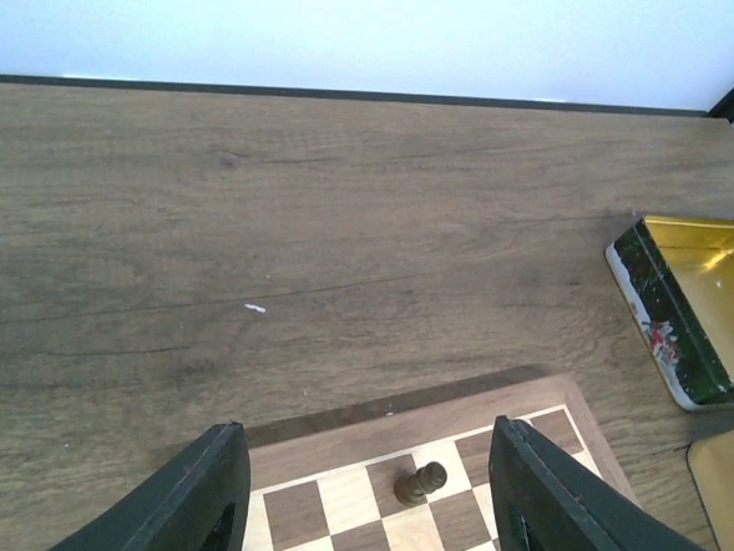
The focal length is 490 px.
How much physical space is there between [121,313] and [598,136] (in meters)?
0.57

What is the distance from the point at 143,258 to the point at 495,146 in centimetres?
37.8

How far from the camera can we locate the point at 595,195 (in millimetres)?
536

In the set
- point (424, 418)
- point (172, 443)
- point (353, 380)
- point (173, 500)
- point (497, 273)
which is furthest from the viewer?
point (497, 273)

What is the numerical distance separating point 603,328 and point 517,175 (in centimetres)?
18.4

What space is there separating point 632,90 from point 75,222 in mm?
707

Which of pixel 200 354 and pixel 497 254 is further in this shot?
pixel 497 254

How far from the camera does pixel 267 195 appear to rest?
41.6 cm

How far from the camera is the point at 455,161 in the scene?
0.51 meters

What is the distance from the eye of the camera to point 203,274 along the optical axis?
0.36 metres

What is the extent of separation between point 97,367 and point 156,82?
30.1 centimetres

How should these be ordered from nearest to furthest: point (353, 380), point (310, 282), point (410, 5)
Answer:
point (353, 380)
point (310, 282)
point (410, 5)

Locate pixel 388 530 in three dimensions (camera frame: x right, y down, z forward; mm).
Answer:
(12, 143, 274)

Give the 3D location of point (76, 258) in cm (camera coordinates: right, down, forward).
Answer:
(-20.4, -1.2, 34.0)

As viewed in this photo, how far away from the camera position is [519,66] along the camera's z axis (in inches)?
23.16

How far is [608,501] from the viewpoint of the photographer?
0.198 ft

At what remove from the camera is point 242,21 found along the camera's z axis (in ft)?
1.49

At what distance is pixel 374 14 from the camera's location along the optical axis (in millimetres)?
481

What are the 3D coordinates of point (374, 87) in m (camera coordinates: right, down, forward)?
(0.008, -0.215, 0.558)

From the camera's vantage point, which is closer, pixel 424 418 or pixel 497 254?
pixel 424 418

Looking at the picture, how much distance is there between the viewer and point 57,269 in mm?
332

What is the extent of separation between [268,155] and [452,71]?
263 millimetres

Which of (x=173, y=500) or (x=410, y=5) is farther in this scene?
(x=410, y=5)
